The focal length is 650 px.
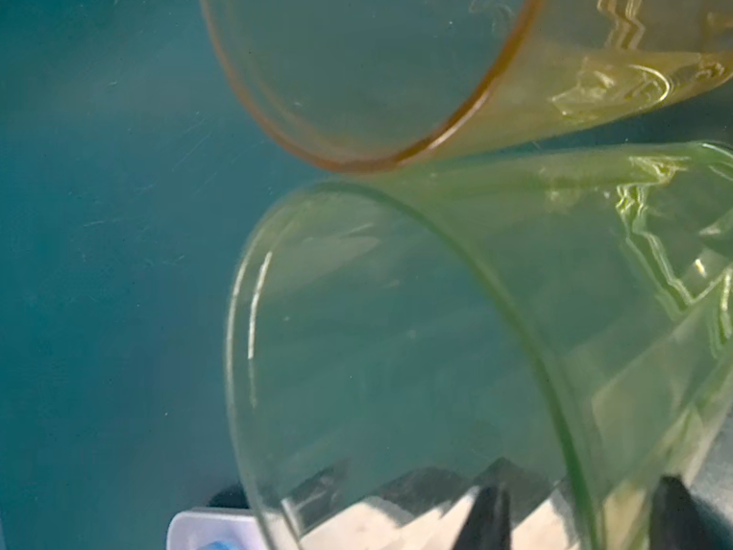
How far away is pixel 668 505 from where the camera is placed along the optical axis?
0.264 feet

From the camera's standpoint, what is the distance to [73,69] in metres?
0.533

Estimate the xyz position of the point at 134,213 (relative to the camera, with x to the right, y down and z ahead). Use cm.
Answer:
(-14.4, -4.3, 49.7)

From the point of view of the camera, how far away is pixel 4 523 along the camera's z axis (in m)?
0.800

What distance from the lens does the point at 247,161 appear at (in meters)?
0.388

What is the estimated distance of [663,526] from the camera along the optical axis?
0.258ft

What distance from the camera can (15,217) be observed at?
2.171ft

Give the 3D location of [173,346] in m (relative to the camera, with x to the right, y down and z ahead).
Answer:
(-0.113, 0.037, 0.486)

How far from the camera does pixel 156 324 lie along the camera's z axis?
1.636ft

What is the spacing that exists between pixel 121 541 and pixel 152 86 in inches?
12.78

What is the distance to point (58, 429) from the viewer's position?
659 millimetres

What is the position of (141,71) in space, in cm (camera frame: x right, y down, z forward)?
(-13.6, -12.5, 45.9)

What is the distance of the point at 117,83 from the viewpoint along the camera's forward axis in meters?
0.486
